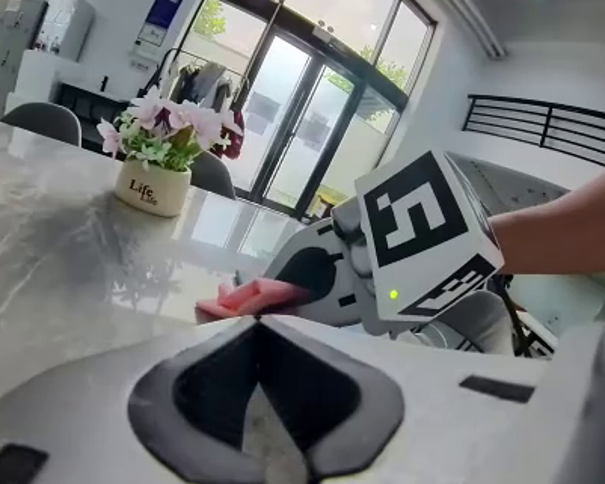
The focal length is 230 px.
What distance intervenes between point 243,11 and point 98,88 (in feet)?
7.107

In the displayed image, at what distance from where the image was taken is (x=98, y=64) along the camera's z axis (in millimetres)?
1444

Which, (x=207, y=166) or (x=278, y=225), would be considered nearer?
(x=278, y=225)

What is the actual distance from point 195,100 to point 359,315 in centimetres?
269.7

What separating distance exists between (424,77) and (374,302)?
4631 millimetres

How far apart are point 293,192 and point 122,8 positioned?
3465mm

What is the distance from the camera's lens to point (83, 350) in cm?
11.0

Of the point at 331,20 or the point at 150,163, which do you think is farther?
the point at 331,20

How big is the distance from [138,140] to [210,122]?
0.107 metres

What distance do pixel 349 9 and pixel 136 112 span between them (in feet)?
13.555

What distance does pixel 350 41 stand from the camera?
272.7cm

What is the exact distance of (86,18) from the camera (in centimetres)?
103.1

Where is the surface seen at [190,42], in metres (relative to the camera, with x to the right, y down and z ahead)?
(-1.328, -2.553, 2.003)

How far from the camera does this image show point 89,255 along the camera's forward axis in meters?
0.174

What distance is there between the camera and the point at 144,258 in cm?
22.3

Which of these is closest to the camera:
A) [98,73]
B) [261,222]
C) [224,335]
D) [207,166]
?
[224,335]

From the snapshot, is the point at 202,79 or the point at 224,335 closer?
the point at 224,335

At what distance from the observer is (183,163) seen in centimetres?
31.5

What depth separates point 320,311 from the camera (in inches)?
7.04

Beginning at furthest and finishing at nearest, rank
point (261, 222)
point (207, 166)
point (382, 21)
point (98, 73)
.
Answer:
point (382, 21) > point (98, 73) > point (207, 166) > point (261, 222)

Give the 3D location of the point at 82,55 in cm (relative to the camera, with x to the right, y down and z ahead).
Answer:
(-245.0, -211.9, 128.4)

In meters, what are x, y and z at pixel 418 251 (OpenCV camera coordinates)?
(0.059, 0.006, 0.114)

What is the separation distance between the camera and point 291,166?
333.3cm
